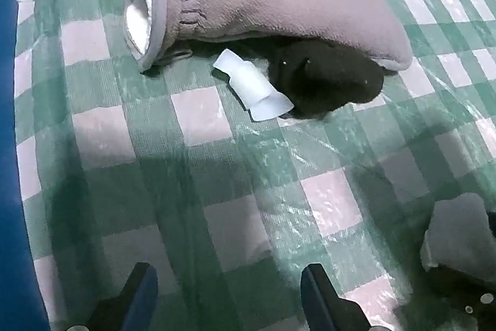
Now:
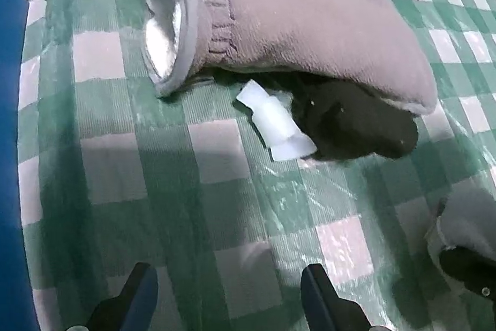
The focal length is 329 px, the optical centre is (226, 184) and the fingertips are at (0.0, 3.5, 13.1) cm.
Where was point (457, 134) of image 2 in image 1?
[437, 89]
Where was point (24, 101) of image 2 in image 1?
[20, 90]
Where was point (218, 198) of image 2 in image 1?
[203, 157]
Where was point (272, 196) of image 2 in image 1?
[255, 153]
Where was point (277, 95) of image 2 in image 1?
[253, 61]
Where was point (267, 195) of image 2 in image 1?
[250, 152]
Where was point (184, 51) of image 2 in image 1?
[157, 23]
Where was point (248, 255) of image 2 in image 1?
[237, 212]
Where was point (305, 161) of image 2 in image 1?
[284, 120]
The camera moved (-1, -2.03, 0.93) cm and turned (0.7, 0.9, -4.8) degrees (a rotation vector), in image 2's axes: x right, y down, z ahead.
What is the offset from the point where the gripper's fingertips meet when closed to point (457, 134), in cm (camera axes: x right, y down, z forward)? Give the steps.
Match in image 1: (437, 89)
Lens distortion: too large to triangulate
Estimated depth: about 21.5 cm
Right of the camera: about 18.5 cm
Down from the camera: about -4.0 cm
Offset = (right, down, depth) - fingertips = (18.5, -4.0, 21.5) - (0.0, 3.5, 13.1) = (18.5, -7.5, 8.4) cm
Between the fingers? no
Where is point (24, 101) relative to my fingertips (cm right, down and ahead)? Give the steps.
Match in image 1: (20, 90)
Lens distortion: too large to triangulate
Estimated depth: about 16.4 cm
Right of the camera: about -12.0 cm
Down from the camera: about -4.9 cm
Offset = (right, down, depth) - fingertips = (-12.0, -4.9, 16.4) - (0.0, 3.5, 13.1) = (-12.0, -8.4, 3.3) cm
Between the fingers? no
